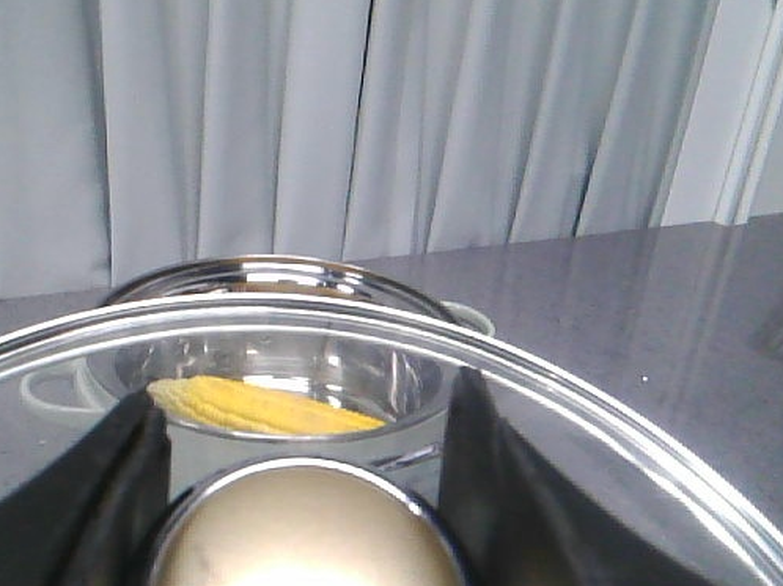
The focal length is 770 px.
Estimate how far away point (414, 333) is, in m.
0.19
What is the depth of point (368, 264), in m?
0.96
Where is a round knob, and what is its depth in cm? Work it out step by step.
Position in the image: (307, 585)
Edges: (148, 575), (466, 575)
Size in the image = 466 - 148 = 318 px
True size ≈ 3.9 cm
Distance from the camera = focal length · true size / size in the image = 770 · 3.9 / 318 = 9.4 cm
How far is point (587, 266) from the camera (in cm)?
101.0
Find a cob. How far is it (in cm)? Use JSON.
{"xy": [266, 406], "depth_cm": 49.5}
